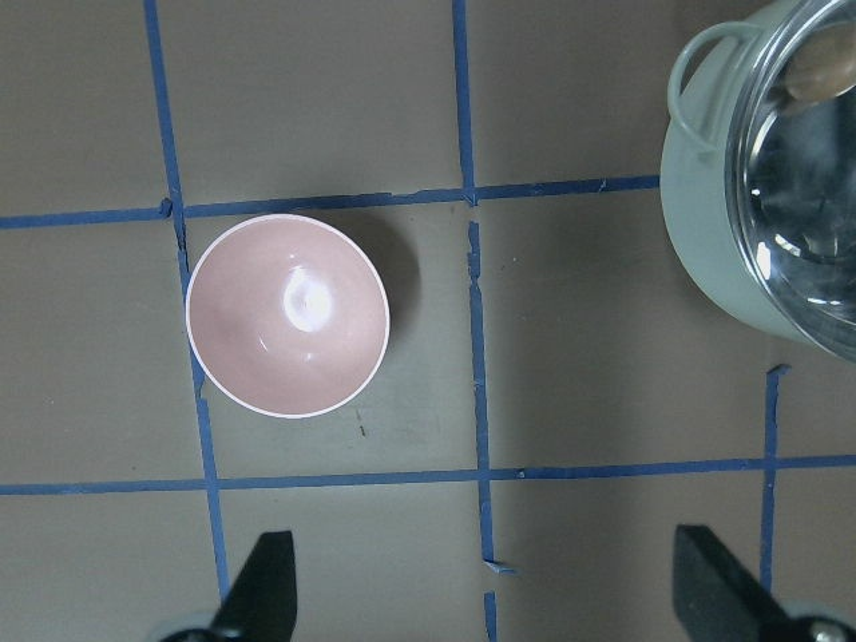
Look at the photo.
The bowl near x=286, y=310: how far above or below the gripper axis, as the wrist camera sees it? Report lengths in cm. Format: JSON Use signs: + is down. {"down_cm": -3.0}
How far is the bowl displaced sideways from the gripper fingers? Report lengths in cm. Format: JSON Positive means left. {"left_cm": 13.2}
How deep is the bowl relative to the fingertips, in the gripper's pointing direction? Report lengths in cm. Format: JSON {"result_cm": 35.5}
